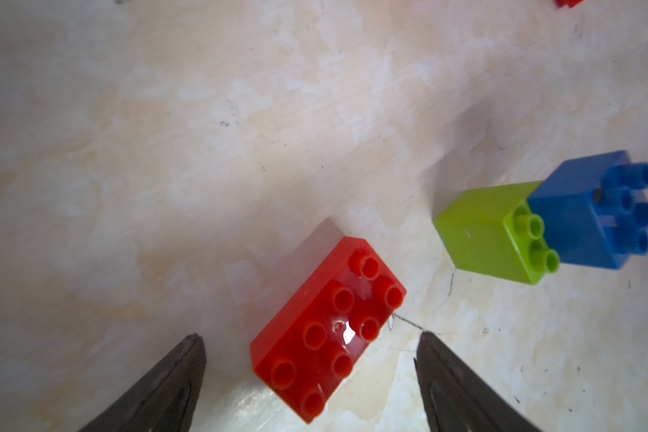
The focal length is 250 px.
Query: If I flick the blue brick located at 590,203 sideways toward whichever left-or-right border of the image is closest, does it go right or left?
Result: right
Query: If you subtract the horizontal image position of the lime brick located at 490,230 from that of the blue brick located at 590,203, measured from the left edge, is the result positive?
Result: yes
